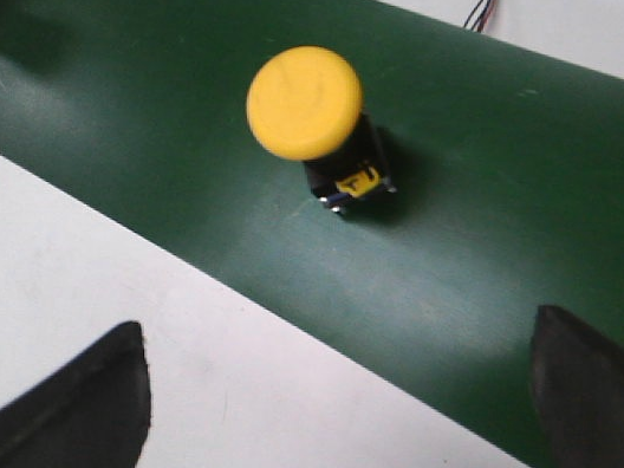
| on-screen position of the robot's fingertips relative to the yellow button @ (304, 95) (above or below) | below |
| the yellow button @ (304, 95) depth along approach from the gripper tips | 0.070 meters |
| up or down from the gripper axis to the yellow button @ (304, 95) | up |
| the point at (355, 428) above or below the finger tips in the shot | below |
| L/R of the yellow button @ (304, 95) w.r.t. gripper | left |
